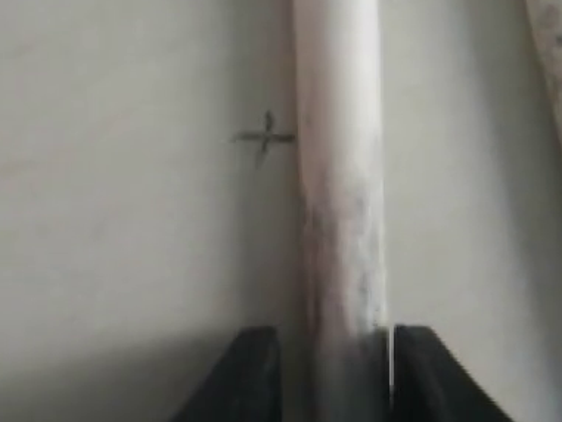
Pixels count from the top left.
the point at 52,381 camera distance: 12.0 centimetres
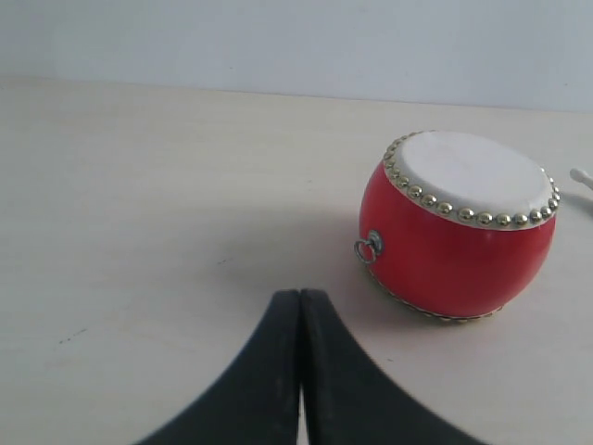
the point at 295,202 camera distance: 45.1 centimetres
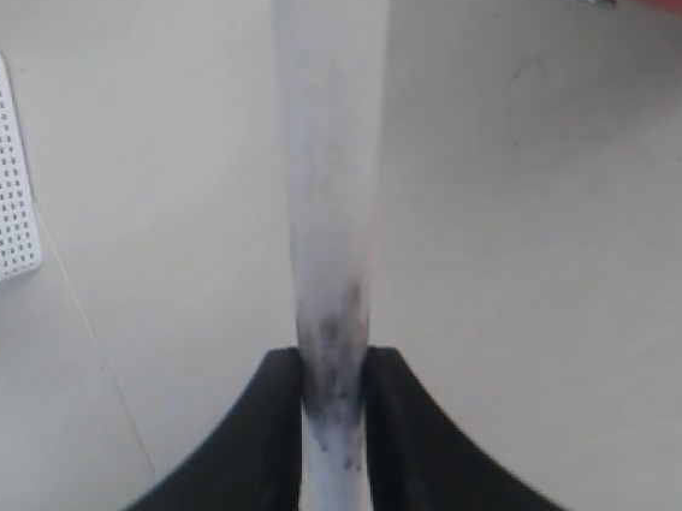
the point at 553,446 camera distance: 27.1 centimetres
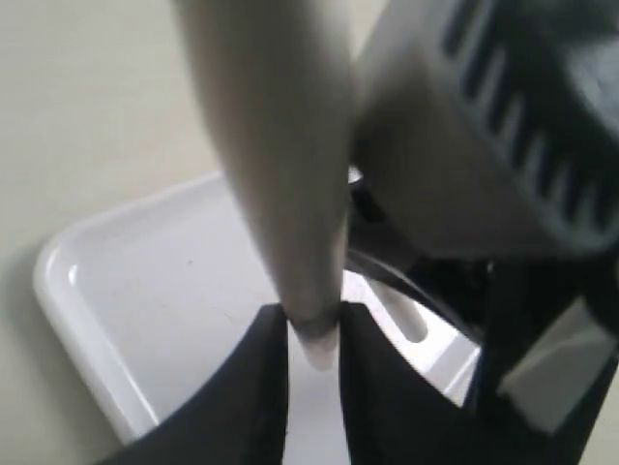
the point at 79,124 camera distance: 28.9 centimetres
